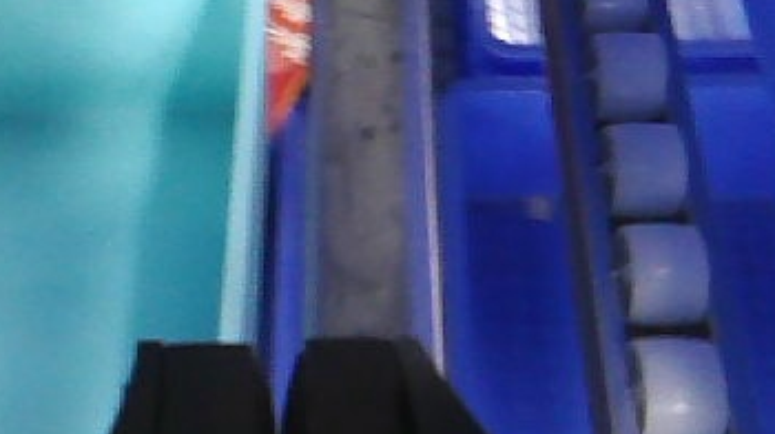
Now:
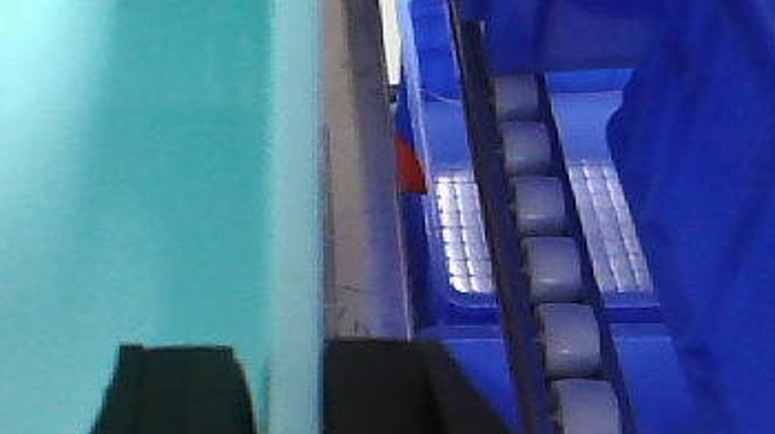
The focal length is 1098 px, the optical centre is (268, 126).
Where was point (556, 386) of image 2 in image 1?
[609, 132]
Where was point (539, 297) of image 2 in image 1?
[594, 26]
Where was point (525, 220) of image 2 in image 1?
out of view
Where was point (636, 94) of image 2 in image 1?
out of view
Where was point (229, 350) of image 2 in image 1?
on the gripper
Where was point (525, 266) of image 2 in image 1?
out of view
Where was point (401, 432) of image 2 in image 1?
on the gripper
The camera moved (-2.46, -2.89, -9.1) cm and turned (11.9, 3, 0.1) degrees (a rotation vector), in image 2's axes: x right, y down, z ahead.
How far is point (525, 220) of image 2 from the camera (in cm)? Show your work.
Same point in image 1: out of view, so can't triangulate
Depth ≈ 51.0 cm
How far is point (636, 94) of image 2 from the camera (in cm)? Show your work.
Same point in image 1: out of view, so can't triangulate
Depth ≈ 50.3 cm
